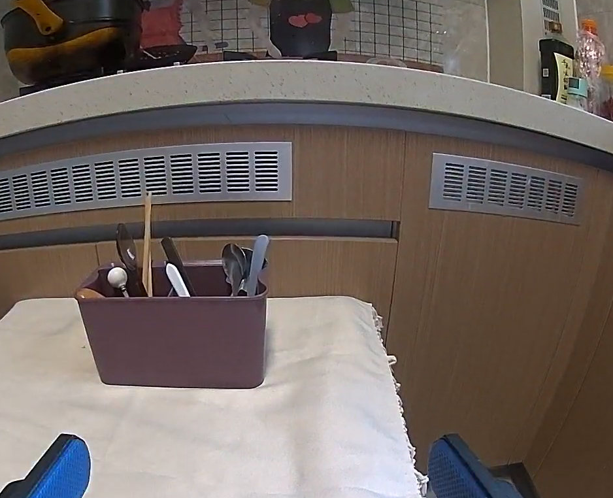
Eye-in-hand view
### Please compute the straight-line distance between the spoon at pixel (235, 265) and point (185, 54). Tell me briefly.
Around 32.2 in, point to point.

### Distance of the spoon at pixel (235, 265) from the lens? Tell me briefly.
15.9 in from the camera.

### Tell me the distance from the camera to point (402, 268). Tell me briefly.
Approximately 22.7 in.

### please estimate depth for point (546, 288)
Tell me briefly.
Around 23.7 in.

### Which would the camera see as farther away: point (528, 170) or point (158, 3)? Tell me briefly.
Point (158, 3), by depth.

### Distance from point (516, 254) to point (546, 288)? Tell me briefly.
Estimated: 3.9 in.

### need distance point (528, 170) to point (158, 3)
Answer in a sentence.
I get 38.4 in.

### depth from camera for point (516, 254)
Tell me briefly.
Around 22.9 in.

